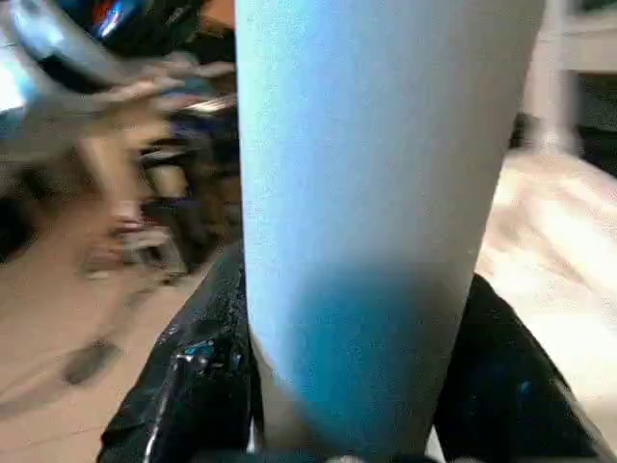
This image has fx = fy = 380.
The surface at (x=403, y=144) has a depth from the camera of 0.05 m.
